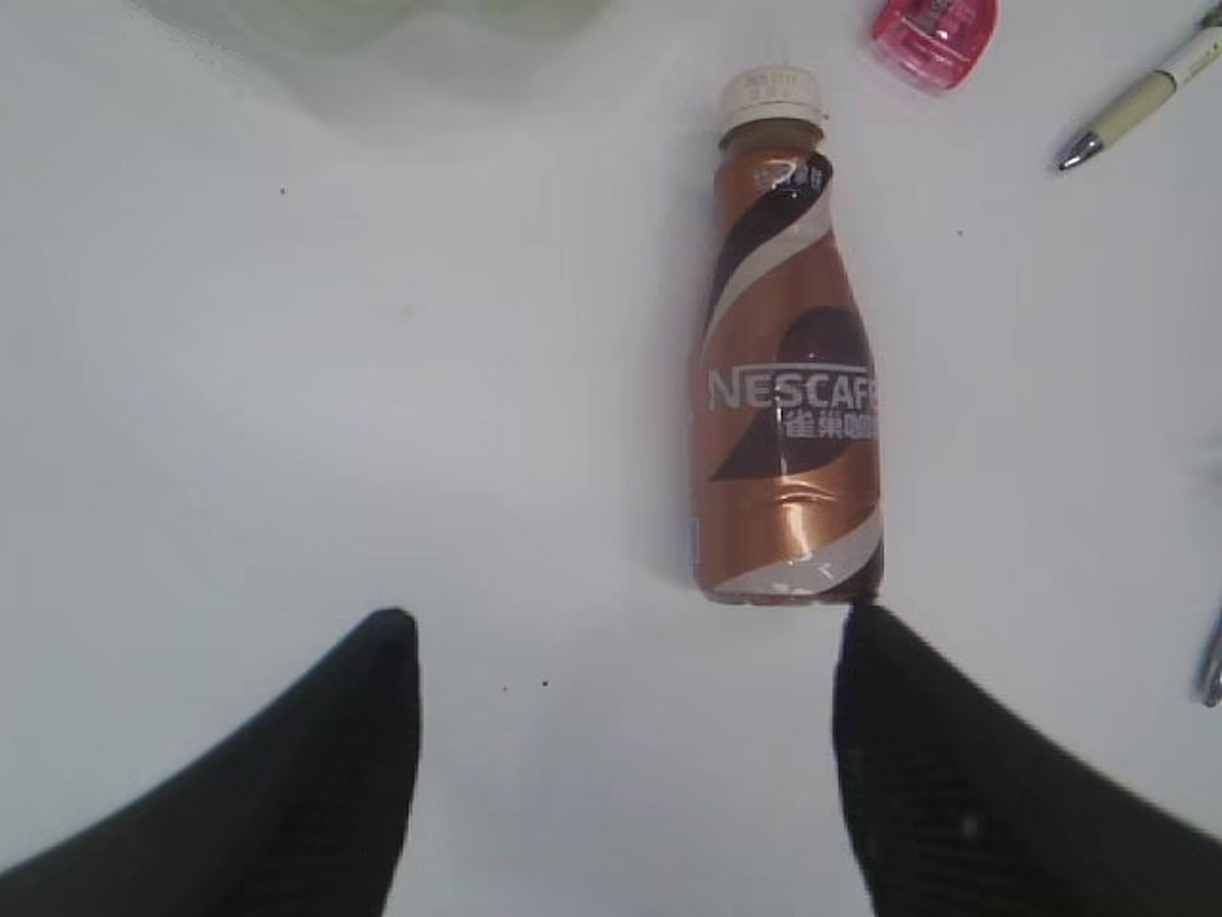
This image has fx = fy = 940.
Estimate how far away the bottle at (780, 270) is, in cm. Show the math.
Actual size ≈ 16.2 cm
Edges: (775, 67), (789, 604)
Size in the image = √((789 - 775)² + (604 - 67)²) = 537 px
Distance from the camera = focal length × actual size / size in the image = 940 × 16.2 / 537 = 28.4 cm
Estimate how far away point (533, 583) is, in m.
0.307
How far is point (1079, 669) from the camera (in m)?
0.336
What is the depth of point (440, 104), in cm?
31.2
